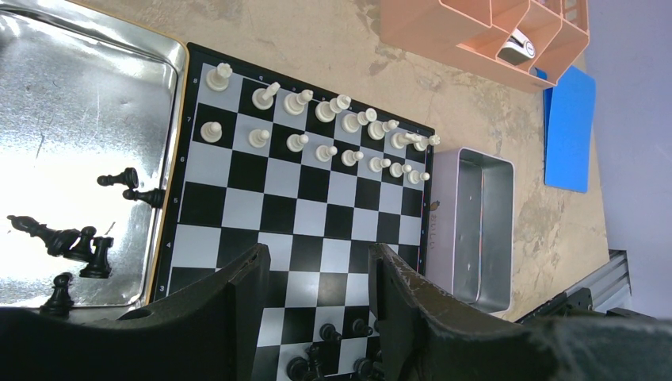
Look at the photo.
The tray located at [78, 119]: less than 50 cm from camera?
Yes.
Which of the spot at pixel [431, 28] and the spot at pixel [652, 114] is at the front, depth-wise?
The spot at pixel [431, 28].
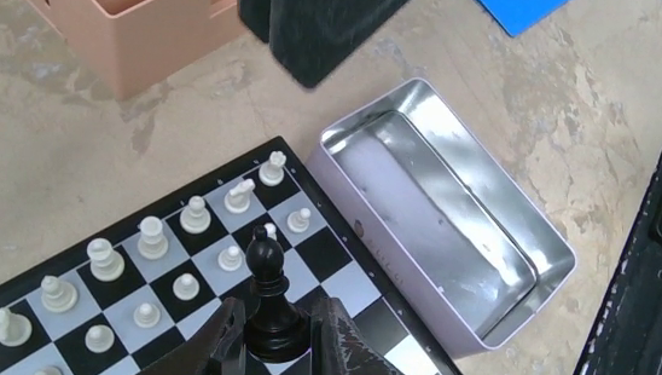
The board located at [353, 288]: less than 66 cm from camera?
Yes.
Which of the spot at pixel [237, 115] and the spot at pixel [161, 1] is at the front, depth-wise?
The spot at pixel [161, 1].
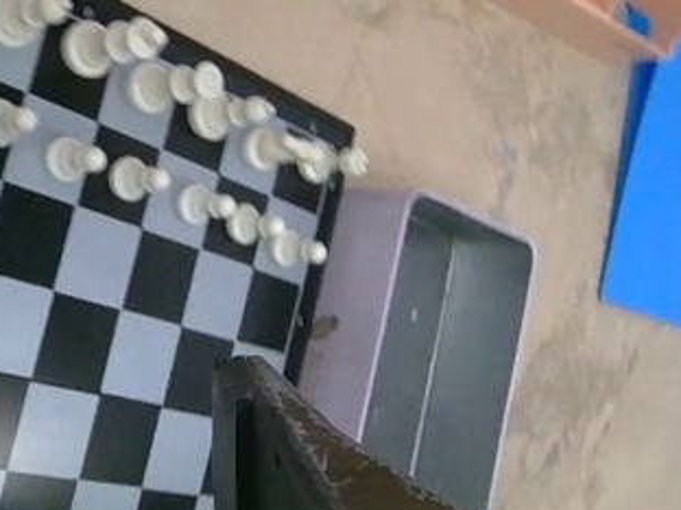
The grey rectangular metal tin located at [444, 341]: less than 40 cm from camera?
No.
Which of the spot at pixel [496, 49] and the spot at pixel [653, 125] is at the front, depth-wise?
The spot at pixel [496, 49].
